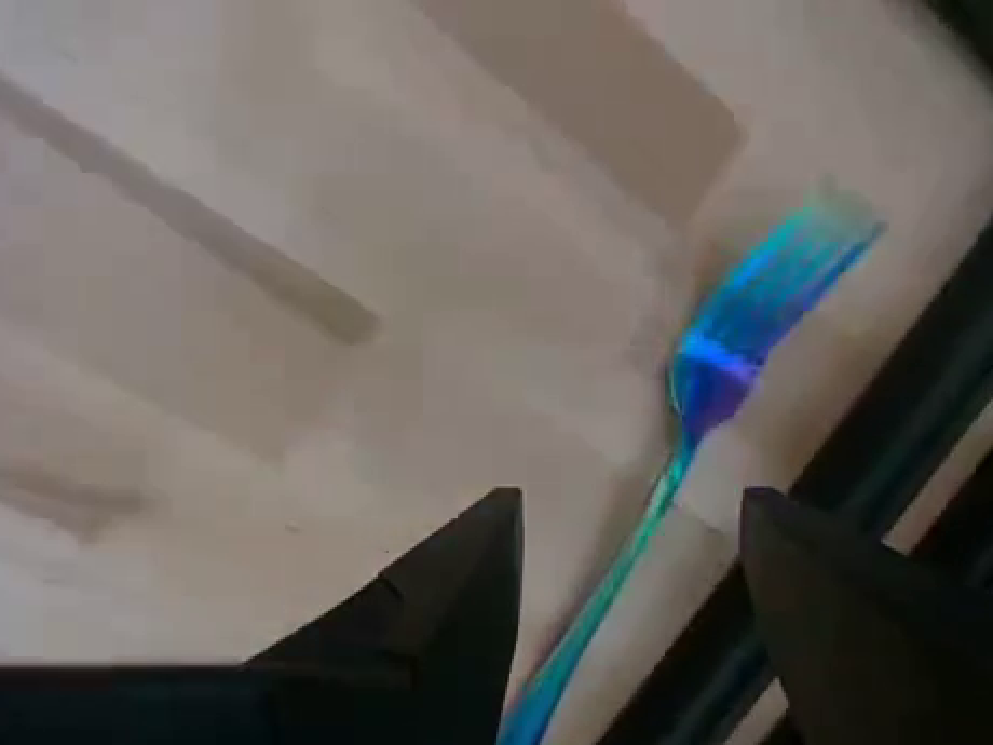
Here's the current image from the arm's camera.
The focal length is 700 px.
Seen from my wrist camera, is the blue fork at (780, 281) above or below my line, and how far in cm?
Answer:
Up by 1.8 cm.
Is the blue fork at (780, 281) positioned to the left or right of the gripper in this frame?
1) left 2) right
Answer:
2) right
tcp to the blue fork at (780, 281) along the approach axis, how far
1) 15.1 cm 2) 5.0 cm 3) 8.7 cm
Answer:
3) 8.7 cm
